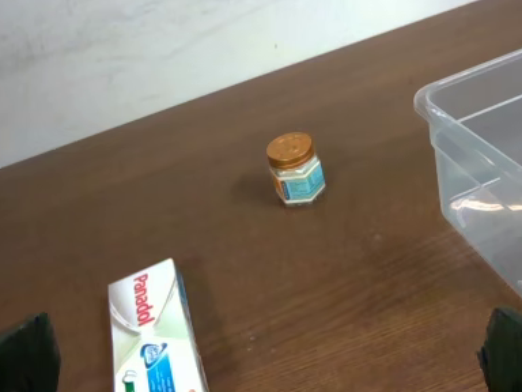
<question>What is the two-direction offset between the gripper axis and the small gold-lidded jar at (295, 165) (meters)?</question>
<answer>Right: 0.017 m, down: 0.077 m.</answer>
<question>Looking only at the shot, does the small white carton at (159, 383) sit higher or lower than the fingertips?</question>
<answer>Lower.</answer>
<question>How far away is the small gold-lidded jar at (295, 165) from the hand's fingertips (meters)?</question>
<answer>0.270 m.</answer>
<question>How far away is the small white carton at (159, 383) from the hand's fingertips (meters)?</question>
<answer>0.184 m.</answer>
